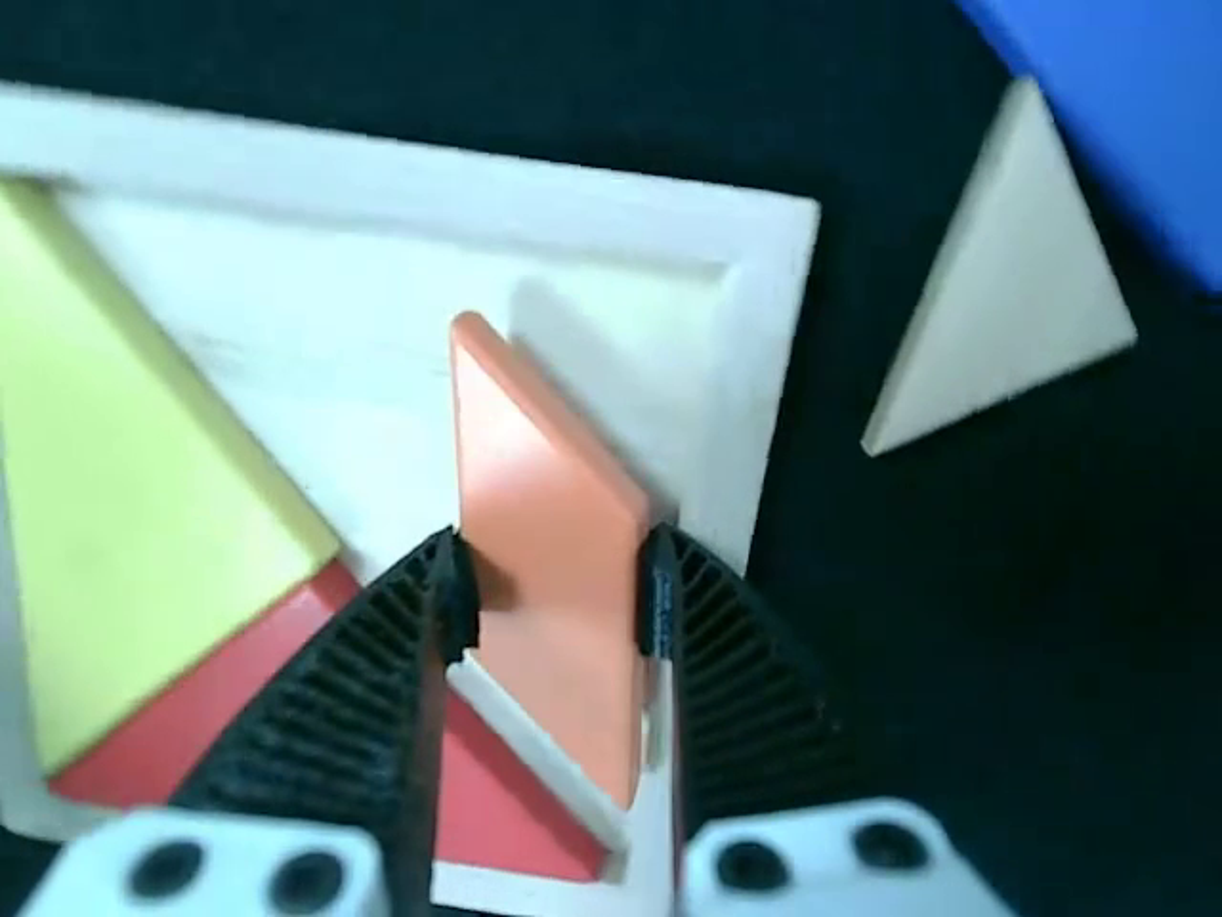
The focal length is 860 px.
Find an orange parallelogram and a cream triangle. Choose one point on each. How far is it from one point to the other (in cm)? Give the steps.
Orange parallelogram: at (539, 449), depth ≈ 12.3 cm
Cream triangle: at (1003, 287), depth ≈ 11.5 cm
Difference in the image plane ≈ 6.5 cm
Depth difference = 12.3 − 11.5 = 0.8 cm
Straight-line distance = √(difference in the image plane² + depth difference²) = √(6.5² + 0.8²) = 6.5 cm
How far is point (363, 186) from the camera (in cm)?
12.2
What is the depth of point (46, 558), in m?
0.152
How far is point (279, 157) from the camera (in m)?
0.122
